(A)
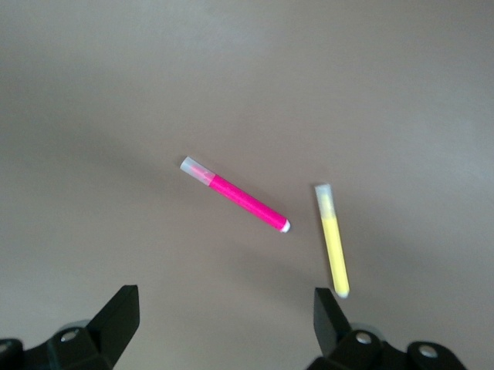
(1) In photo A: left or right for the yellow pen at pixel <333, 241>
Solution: right
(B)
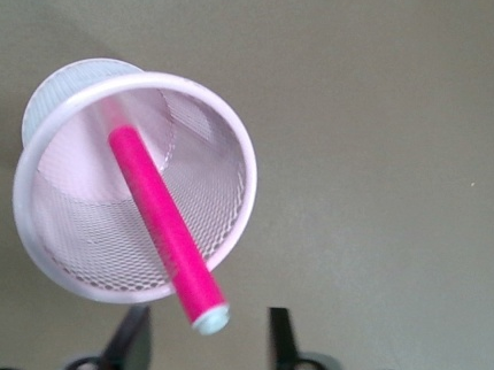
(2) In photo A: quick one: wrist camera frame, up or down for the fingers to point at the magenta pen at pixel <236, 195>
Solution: up
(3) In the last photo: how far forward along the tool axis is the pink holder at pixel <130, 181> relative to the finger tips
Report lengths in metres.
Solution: 0.026m
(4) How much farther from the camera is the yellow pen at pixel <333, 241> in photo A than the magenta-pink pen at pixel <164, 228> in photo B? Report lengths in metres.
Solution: 0.159m
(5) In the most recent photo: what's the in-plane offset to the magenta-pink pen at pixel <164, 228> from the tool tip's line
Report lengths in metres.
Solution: left by 0.017m, then up by 0.039m
